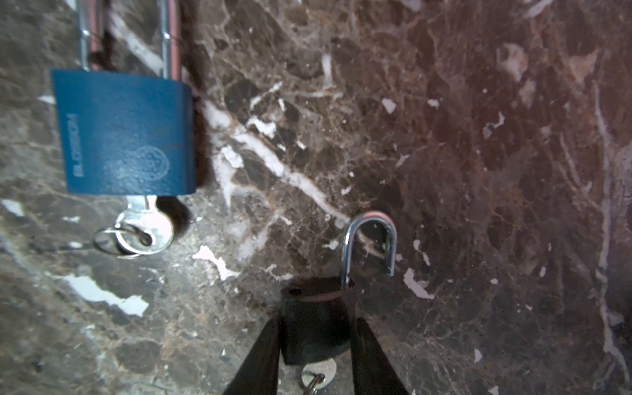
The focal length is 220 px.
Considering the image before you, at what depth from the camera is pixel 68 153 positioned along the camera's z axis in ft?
0.225

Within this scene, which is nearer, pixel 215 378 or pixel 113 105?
pixel 113 105

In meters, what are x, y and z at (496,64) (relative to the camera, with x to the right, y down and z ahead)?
(0.079, -0.056, 0.095)

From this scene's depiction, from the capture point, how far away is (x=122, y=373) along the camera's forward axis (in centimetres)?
9.5

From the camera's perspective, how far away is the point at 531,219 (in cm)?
11.1

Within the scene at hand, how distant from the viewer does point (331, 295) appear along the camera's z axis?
0.285 ft

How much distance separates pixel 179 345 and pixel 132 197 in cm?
6.3

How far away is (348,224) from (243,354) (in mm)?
73

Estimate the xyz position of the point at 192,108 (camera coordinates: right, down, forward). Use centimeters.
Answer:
(-4.2, -3.1, 7.6)

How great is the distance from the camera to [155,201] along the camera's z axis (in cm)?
7.8

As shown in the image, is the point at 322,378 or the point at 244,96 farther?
the point at 322,378

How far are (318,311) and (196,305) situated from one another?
2.06 inches

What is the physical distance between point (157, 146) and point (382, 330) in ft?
0.392

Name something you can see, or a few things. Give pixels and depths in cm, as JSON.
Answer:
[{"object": "key", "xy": [319, 377], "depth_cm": 10.8}, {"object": "shackle", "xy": [373, 216], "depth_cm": 9.6}, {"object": "black padlock", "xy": [316, 304], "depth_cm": 8.4}]

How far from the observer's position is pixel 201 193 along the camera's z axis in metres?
0.087

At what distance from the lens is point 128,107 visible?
0.221 ft

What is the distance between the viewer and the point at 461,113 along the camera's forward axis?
0.096 m
